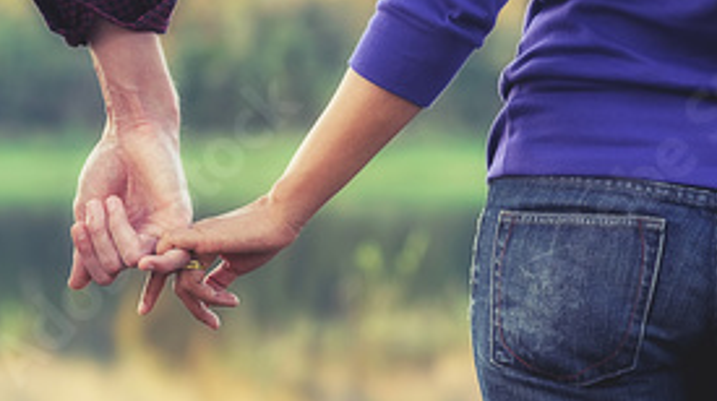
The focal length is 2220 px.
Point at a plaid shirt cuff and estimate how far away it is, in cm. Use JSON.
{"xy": [105, 6], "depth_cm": 204.3}
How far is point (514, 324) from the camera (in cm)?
184.8
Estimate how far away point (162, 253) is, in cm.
227.0
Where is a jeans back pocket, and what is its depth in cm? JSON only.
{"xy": [572, 292], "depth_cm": 182.4}
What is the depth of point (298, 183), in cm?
203.6
